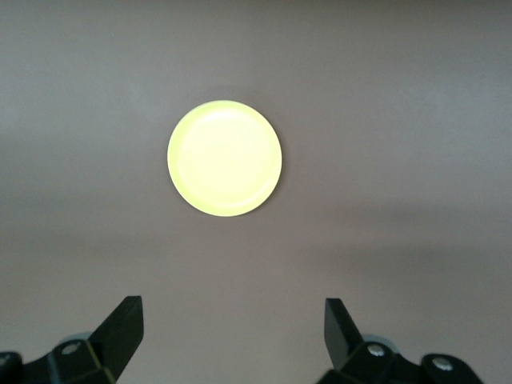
true width of the yellow plate near 225,160: 18.3 cm
the yellow plate near 225,160 depth: 50.7 cm
